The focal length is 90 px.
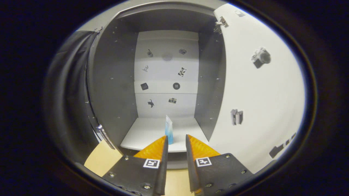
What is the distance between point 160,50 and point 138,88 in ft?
0.871

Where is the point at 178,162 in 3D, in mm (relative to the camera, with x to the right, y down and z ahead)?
(12, 363, 361)

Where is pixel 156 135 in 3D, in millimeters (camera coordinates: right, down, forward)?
(-86, 165, 345)

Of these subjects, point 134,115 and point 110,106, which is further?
point 134,115

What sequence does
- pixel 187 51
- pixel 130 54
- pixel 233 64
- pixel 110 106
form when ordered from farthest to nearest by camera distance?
1. pixel 187 51
2. pixel 130 54
3. pixel 110 106
4. pixel 233 64

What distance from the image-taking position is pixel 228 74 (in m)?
0.185

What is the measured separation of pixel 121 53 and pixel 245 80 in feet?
1.330

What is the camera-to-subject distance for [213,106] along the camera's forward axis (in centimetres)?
28.6

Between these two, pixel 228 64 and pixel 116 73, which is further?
pixel 116 73

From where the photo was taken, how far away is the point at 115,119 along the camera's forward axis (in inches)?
10.13

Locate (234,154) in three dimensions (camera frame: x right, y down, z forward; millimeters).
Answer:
(128, 133, 131)

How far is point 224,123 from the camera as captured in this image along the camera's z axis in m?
0.199

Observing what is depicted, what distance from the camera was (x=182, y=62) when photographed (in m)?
0.434

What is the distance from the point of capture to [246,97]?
0.130 metres

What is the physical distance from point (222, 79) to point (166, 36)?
428 millimetres

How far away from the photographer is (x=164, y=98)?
48.3cm

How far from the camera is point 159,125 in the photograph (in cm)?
41.8

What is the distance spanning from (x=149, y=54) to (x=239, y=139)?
0.541 m

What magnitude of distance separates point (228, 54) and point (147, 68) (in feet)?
1.289

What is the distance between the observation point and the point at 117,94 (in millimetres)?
278

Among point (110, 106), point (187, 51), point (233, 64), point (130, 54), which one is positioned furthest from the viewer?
point (187, 51)

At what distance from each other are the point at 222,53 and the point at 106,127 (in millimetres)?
423

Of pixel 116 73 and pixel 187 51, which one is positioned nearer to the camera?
pixel 116 73
